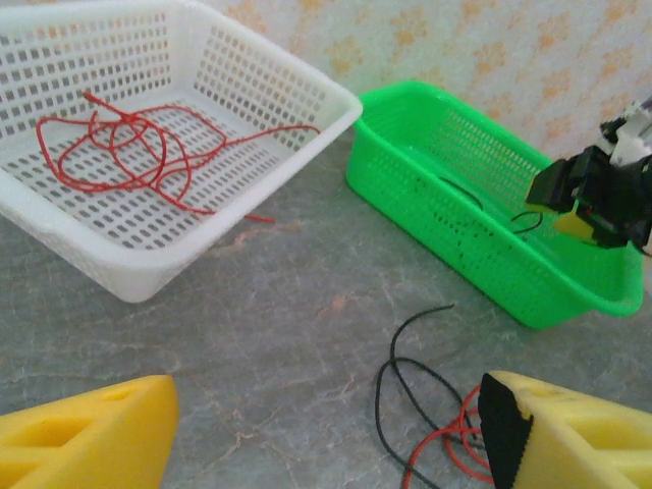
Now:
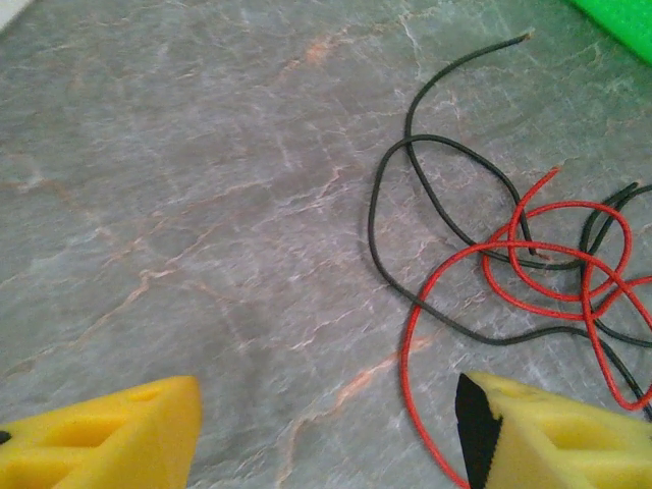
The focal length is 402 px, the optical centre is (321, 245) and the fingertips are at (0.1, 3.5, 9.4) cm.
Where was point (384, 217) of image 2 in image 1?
[382, 409]
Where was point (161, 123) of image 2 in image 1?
[251, 338]
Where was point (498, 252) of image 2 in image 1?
[454, 436]
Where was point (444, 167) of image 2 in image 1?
[415, 379]
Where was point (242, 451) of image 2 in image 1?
out of view
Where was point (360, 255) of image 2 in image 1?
[369, 433]
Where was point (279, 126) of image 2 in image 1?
[318, 346]
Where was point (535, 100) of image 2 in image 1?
[463, 340]
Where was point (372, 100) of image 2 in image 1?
[370, 334]
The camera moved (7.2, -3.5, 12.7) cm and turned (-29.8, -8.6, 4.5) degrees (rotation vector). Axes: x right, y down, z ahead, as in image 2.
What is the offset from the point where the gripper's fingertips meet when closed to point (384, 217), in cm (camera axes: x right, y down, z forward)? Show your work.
Match in image 1: (382, 409)
Lens distortion: small
With the camera's turn undone = (382, 409) rotated by (29.8, 8.6, -4.5) degrees = (445, 185)
Parallax in x = 445 - 384 = 61 px
Pixels from centre = 445 - 321 = 124 px
Depth = (focal length * move right - pixels from centre * move ahead) / parallax = (402 * 7.2 - 124 * 12.7) / 61 = (2894.4 - 1574.8) / 61 = 1319.6 / 61 = 21.6 cm
Right of the camera = (x - centre x) * depth / focal length = (384 - 321) * 21.6 / 402 = 3.4 cm
Down from the camera = (y - centre y) * depth / focal length = (217 - 245) * 21.6 / 402 = -1.5 cm
Offset = (right, down, depth) - fingertips = (3.4, -1.5, 21.6) - (0.1, 3.5, 9.4) = (3.3, -5.0, 12.2) cm
Is that point where the fingertips would close? no
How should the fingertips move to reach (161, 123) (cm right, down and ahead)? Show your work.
Match in image 1: (251, 338)
Lens distortion: small
With the camera's turn undone = (251, 338) rotated by (29.8, 8.6, -4.5) degrees = (312, 127)
Parallax in x = 312 - 161 = 151 px
Pixels from centre = 312 - 321 = -9 px
Depth = (focal length * move right - pixels from centre * move ahead) / parallax = (402 * 7.2 - (-9) * 12.7) / 151 = (2894.4 - (-114.3)) / 151 = 3008.7 / 151 = 19.9 cm
Right of the camera = (x - centre x) * depth / focal length = (161 - 321) * 19.9 / 402 = -7.9 cm
Down from the camera = (y - centre y) * depth / focal length = (123 - 245) * 19.9 / 402 = -6.0 cm
Offset = (right, down, depth) - fingertips = (-7.9, -6.0, 19.9) - (0.1, 3.5, 9.4) = (-8.0, -9.5, 10.5) cm
Is that point where the fingertips would close? no
